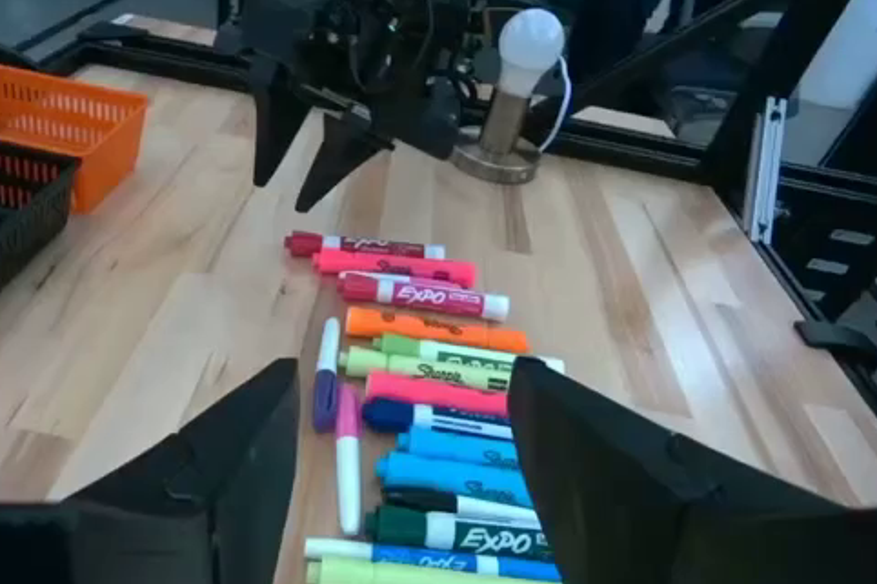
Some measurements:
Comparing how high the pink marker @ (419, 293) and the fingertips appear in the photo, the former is higher.
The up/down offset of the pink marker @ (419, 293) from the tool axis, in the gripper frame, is 89 mm down.
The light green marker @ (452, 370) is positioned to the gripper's right.
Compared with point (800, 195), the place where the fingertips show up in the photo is lower.
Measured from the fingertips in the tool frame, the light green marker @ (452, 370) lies 47 mm right, 114 mm down and 221 mm forward.
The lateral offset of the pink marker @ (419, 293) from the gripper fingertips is 33 mm right.
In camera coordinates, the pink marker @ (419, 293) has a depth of 406 mm.
